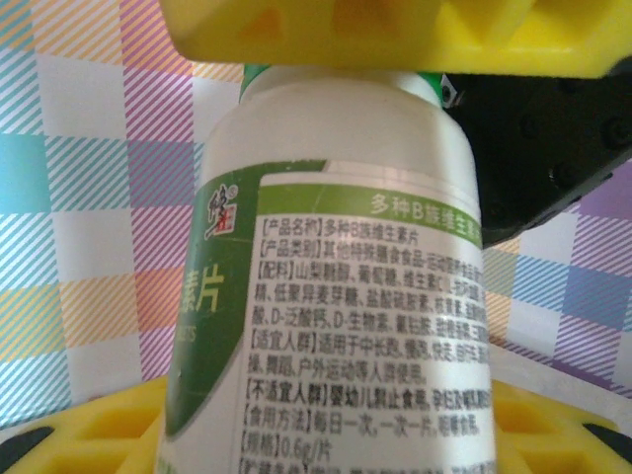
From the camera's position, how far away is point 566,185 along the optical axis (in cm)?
9.2

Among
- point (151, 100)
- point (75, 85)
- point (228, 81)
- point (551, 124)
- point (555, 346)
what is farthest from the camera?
point (555, 346)

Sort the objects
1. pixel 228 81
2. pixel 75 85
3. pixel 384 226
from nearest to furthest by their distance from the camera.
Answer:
pixel 384 226, pixel 75 85, pixel 228 81

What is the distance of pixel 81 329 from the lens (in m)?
0.493

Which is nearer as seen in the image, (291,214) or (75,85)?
(291,214)

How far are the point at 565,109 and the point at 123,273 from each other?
0.531 meters

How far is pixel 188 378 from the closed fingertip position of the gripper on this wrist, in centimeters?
4.8

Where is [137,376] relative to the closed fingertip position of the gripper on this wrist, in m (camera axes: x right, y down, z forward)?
(-0.246, 0.162, 0.455)

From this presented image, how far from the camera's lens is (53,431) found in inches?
2.31

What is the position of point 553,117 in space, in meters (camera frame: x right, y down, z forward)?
(0.057, -0.028, 0.090)

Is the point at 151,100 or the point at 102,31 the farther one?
the point at 151,100

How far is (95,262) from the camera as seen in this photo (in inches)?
19.33

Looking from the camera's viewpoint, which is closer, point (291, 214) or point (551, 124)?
point (291, 214)

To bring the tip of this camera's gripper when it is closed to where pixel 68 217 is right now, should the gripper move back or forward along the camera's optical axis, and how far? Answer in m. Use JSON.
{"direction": "forward", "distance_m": 0.372}

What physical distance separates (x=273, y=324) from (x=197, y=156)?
542 millimetres

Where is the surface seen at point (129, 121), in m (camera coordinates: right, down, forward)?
(-0.230, -0.148, 0.490)

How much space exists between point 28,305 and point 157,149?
245mm

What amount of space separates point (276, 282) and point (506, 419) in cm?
4.9

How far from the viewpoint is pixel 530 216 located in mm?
104

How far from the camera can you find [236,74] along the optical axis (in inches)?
22.29

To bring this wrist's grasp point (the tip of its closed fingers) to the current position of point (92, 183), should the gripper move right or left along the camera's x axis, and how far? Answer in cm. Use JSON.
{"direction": "left", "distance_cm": 27.0}

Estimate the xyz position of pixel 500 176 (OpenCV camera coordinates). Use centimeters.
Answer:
(5.4, -1.8, 11.0)

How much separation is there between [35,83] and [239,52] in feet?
1.640

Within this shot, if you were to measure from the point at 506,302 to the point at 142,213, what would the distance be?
2.199 ft

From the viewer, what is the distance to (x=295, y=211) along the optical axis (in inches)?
2.02

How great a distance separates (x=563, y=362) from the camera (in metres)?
0.680

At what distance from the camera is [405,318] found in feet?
0.150
